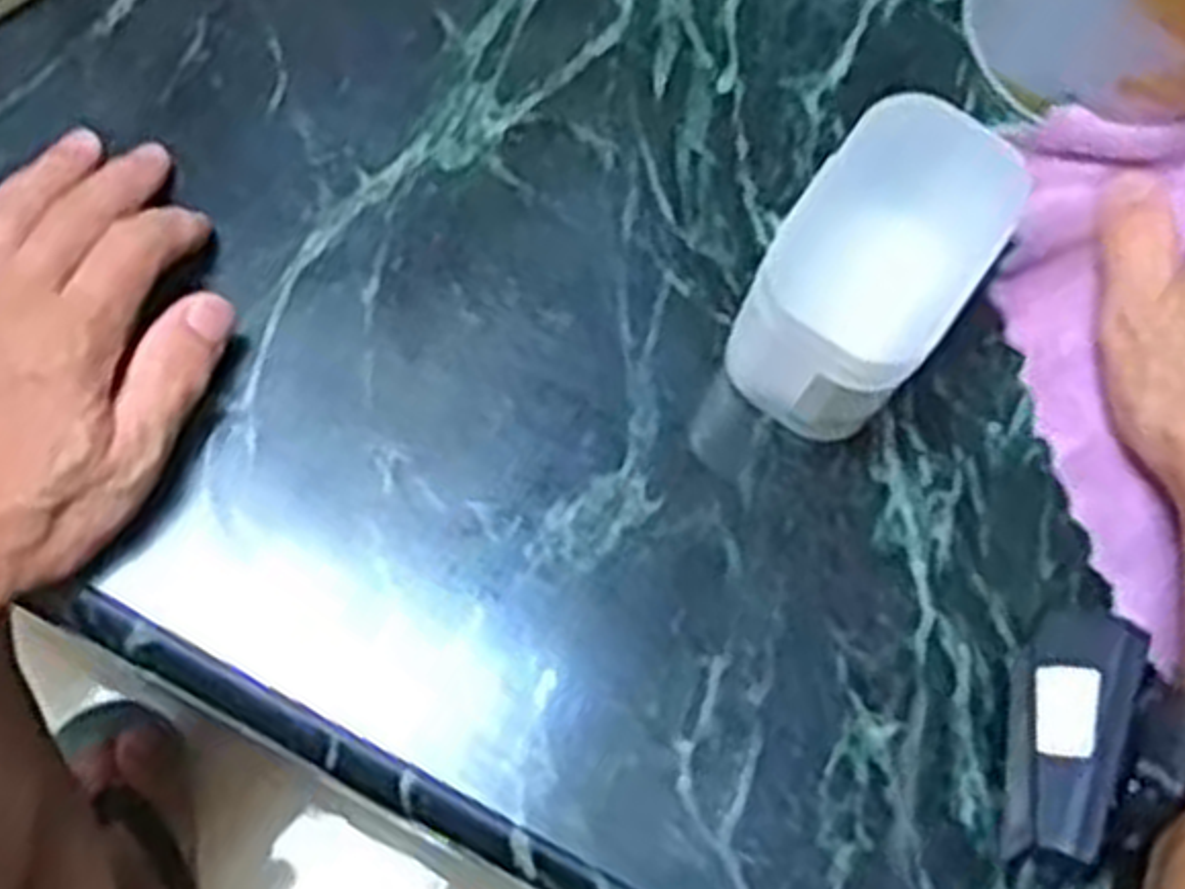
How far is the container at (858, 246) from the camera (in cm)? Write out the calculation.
Opposite edges: (977, 120), (768, 416)
True size ≈ 11.1 cm
Apparent size = √((977 - 768)² + (416 - 120)²) = 362 px
Focal length ≈ 1610 px
Depth = focal length · true size / apparent size = 1610 · 11.1 / 362 = 49.4 cm
